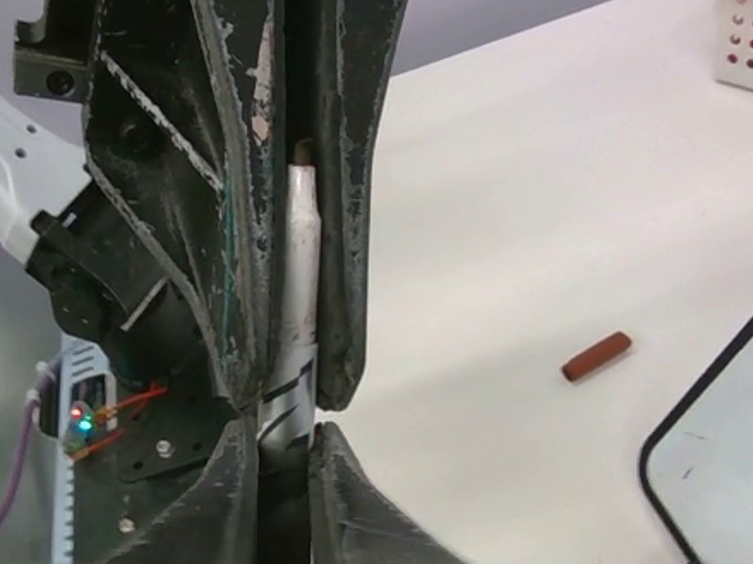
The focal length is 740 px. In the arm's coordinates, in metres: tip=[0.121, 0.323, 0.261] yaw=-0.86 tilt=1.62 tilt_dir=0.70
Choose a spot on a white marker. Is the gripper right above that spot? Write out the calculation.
White marker: pixel (283, 388)
Spot straight below the gripper: (288, 435)
Offset right in the image ≈ 0.007 m
Offset up in the image ≈ -0.010 m (measured in the arm's xy plane; from this camera angle, the point appears above the landing spot)
Image right, in the arm's axes = (cos(yaw), sin(yaw)) = (cos(-0.86), sin(-0.86)) = (0.652, -0.758)
Image up, in the arm's axes = (-sin(yaw), cos(yaw)) = (0.758, 0.652)
Move = offset right × image right + offset up × image up = 0.007 × (0.652, -0.758) + (-0.010) × (0.758, 0.652) = (-0.003, -0.012) m
Target = tip + move = (0.121, 0.323) + (-0.003, -0.012) = (0.118, 0.311) m
Distance to move = √((-0.003)² + (-0.012)²) = 0.012 m
Lined up (within 0.02 m)? 0.012 < 0.02, so yes
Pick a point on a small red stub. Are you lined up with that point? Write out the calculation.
Small red stub: pixel (597, 357)
Spot straight below the gripper: (288, 435)
Offset right in the image ≈ 0.118 m
Offset up in the image ≈ 0.199 m
Image right, in the arm's axes = (cos(yaw), sin(yaw)) = (cos(-0.86), sin(-0.86)) = (0.652, -0.758)
Image up, in the arm's axes = (-sin(yaw), cos(yaw)) = (0.758, 0.652)
Move = offset right × image right + offset up × image up = 0.118 × (0.652, -0.758) + 0.199 × (0.758, 0.652) = (0.228, 0.040) m
Target = tip + move = (0.121, 0.323) + (0.228, 0.040) = (0.349, 0.363) m
Distance to move = √(0.228² + 0.040²) = 0.231 m
Lined up (within 0.02 m)? 0.231 ≥ 0.02, so no
